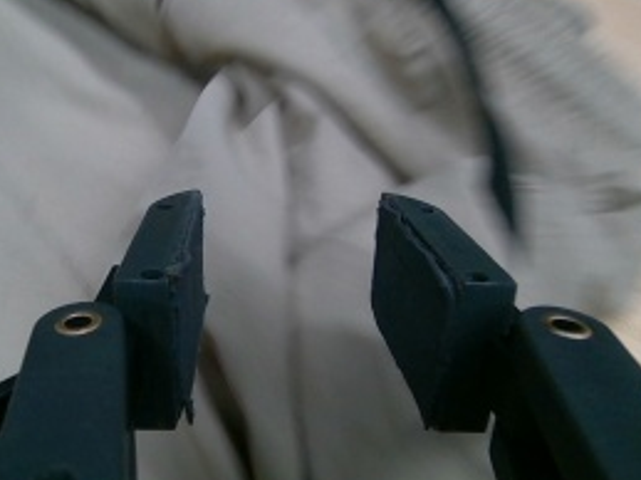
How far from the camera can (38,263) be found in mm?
184

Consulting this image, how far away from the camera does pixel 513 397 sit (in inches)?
3.07

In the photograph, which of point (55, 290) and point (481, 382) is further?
point (55, 290)

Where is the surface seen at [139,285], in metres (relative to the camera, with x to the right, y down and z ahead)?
(-0.025, 0.006, 0.073)

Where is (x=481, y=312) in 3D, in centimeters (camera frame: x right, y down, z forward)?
(2.2, 1.0, 8.0)

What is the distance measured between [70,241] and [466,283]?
0.523 feet

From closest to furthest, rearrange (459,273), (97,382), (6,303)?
1. (97,382)
2. (459,273)
3. (6,303)

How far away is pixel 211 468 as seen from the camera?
158 millimetres

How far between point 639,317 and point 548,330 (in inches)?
7.73

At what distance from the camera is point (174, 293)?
0.245 ft

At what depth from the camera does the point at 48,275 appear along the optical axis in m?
0.18

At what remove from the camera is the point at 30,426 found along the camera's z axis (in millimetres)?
52

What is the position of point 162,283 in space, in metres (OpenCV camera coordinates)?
(-0.022, 0.006, 0.073)

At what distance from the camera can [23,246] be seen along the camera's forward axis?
0.609 feet

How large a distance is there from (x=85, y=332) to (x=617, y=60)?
0.37m

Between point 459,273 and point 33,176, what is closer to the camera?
point 459,273

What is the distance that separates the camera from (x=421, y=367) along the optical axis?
88mm

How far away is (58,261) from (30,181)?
39 millimetres

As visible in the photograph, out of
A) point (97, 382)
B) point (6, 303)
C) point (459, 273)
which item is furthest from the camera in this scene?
point (6, 303)

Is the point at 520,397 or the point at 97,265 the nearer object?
the point at 520,397

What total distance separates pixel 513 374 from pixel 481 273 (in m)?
0.01

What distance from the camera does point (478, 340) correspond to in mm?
81
